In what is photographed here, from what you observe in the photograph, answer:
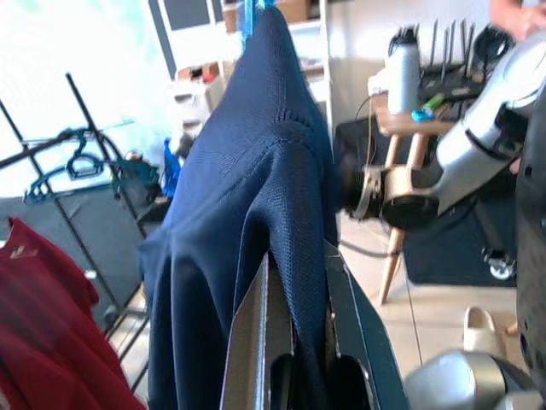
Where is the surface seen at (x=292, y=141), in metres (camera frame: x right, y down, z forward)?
(0.004, -0.017, 0.096)

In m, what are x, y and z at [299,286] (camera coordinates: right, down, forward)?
(0.005, 0.017, 0.071)

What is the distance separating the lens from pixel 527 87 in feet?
1.028

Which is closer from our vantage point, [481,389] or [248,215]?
[248,215]

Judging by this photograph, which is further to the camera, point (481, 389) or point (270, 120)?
point (481, 389)

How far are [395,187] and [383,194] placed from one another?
0.018 m

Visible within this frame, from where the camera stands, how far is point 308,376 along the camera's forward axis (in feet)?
0.212

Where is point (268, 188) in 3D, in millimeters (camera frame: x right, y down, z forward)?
(-2, -4, 89)

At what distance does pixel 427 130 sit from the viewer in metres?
0.924

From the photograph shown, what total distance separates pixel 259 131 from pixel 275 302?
62mm

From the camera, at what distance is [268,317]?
0.068m

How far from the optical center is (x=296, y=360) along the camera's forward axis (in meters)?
0.065

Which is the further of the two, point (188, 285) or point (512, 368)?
point (512, 368)

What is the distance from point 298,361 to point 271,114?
0.249ft

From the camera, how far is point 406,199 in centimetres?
43.0

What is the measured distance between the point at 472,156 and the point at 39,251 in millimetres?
809

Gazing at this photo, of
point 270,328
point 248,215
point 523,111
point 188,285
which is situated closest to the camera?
point 270,328

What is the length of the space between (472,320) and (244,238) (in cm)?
127.3

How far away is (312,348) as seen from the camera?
0.066 metres

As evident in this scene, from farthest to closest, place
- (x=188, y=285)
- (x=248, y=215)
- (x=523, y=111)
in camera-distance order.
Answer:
(x=523, y=111) → (x=188, y=285) → (x=248, y=215)

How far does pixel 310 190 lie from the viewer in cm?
8.6

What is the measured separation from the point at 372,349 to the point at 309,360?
12mm

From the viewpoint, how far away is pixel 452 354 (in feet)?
1.451
